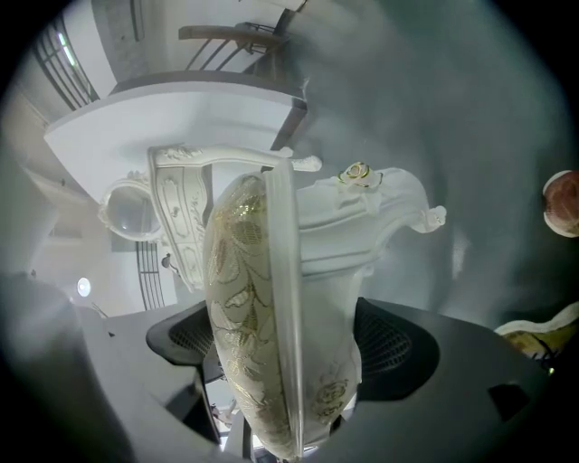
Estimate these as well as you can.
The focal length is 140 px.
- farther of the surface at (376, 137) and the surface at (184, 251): The surface at (184, 251).
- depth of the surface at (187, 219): 59.8 cm.
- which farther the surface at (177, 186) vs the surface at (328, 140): The surface at (328, 140).
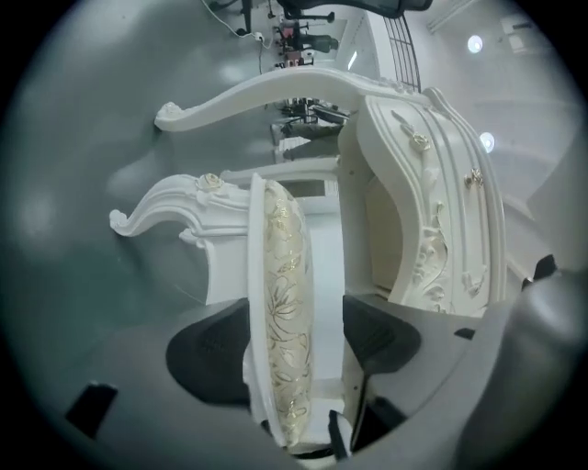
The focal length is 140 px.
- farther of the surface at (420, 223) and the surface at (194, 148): The surface at (194, 148).
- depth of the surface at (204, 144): 48.3 cm.
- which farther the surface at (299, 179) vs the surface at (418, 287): The surface at (299, 179).
